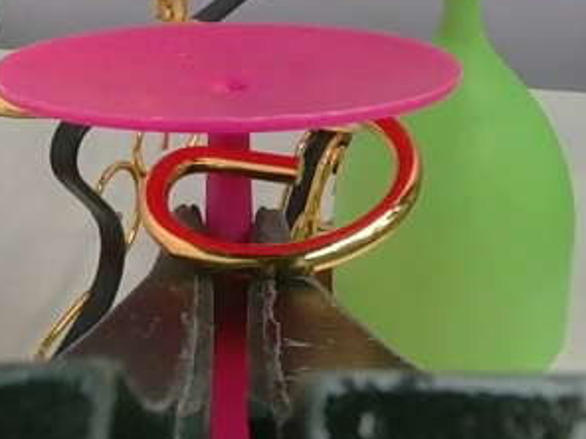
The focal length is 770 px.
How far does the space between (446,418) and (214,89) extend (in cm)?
8.3

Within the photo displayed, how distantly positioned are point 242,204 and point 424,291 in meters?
0.125

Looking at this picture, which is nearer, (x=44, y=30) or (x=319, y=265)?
(x=319, y=265)

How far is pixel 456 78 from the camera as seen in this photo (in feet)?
0.384

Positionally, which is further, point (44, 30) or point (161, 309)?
point (44, 30)

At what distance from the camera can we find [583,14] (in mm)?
627

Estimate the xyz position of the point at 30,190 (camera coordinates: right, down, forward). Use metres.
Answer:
(-0.186, -0.020, 0.537)

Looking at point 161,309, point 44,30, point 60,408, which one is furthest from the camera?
point 44,30

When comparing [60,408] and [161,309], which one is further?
[161,309]

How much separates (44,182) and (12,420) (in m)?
0.534

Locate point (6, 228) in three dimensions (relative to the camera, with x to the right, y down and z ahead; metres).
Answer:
(-0.191, 0.006, 0.508)

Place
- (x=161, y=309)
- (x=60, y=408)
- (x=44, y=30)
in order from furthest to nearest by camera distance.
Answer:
(x=44, y=30) → (x=161, y=309) → (x=60, y=408)

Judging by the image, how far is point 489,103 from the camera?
0.723 ft

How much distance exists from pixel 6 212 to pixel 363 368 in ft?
1.591

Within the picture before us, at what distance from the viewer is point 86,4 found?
0.717 meters

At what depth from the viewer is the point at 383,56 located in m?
0.131

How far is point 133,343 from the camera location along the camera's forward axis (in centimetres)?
8.6

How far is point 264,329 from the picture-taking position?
91mm

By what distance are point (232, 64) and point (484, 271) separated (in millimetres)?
127

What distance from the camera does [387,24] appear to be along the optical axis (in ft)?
2.188

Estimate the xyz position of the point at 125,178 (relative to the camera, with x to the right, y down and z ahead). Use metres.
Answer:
(-0.119, -0.029, 0.541)

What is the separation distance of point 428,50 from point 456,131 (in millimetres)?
83

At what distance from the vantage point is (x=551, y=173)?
0.773 feet
